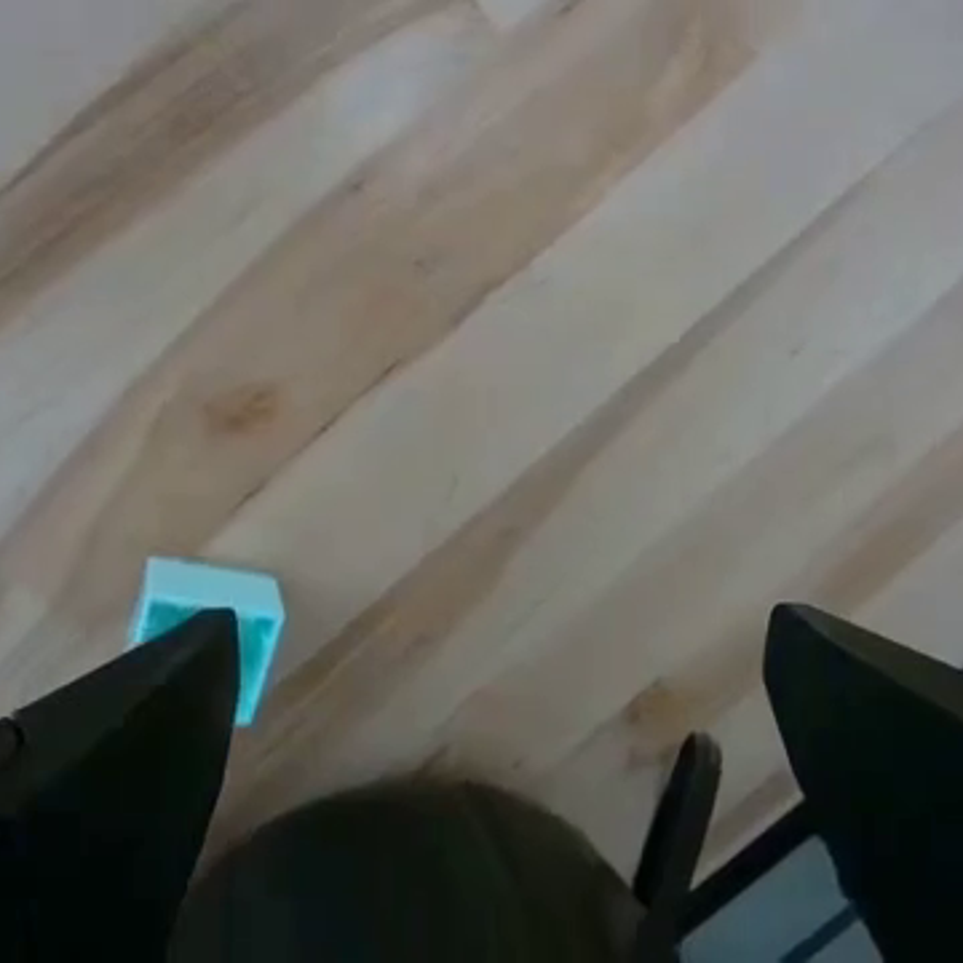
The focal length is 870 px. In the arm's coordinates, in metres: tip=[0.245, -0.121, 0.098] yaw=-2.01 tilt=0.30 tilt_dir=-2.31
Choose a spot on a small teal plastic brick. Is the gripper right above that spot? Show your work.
Small teal plastic brick: pixel (188, 587)
Spot straight below the gripper: (342, 379)
Gap right in the picture ≈ -0.042 m
Gap up in the picture ≈ -0.041 m
Picture right, in the arm's axes = (cos(yaw), sin(yaw)) = (cos(-2.01), sin(-2.01)) = (-0.425, -0.905)
Picture up, in the arm's axes = (-sin(yaw), cos(yaw)) = (0.905, -0.425)
Move = gap right * picture right + gap up * picture up = -0.042 * (-0.425, -0.905) + (-0.041) * (0.905, -0.425) = (-0.019, 0.055) m
Goal = tip + move = (0.245, -0.121) + (-0.019, 0.055) = (0.226, -0.066) m
Distance to move = sqrt((-0.019)^2 + 0.055^2) = 0.058 m
Lined up (within 0.02 m)? 0.058 >= 0.02, so no
